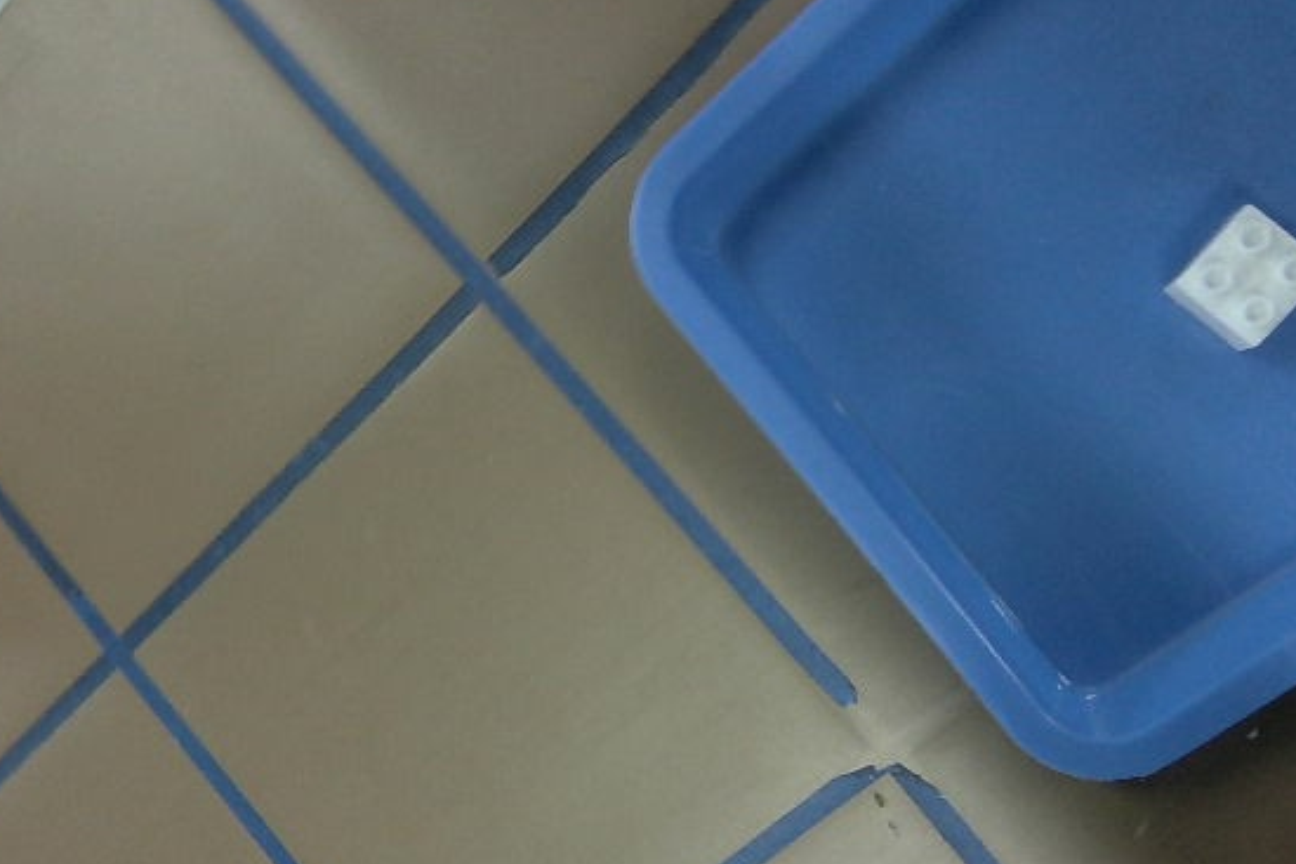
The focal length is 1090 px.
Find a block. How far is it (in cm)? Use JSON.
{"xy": [1252, 274], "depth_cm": 35.8}
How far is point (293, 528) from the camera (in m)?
0.477
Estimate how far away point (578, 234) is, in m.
0.434
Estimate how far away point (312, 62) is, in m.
0.454
